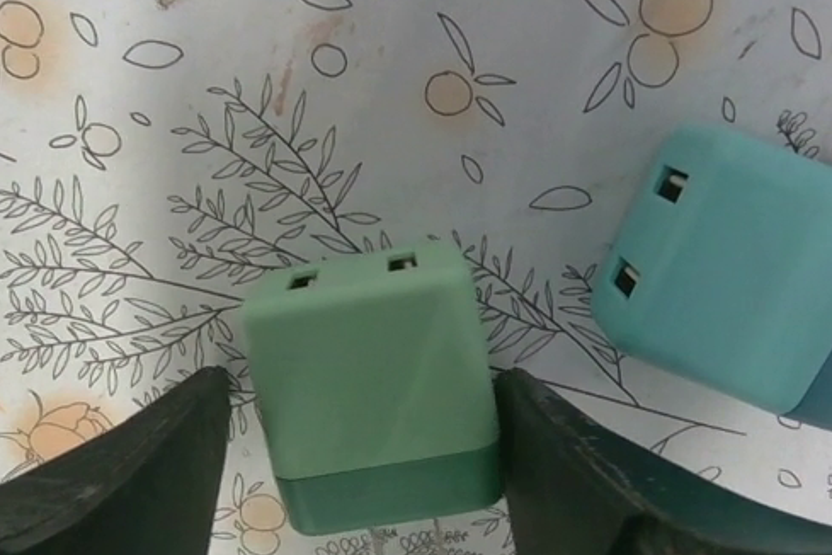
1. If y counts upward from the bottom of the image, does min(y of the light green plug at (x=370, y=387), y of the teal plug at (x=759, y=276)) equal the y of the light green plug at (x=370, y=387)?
yes
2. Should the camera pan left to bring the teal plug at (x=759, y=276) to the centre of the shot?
no
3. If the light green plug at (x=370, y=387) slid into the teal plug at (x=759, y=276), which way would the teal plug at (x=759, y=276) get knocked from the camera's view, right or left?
right
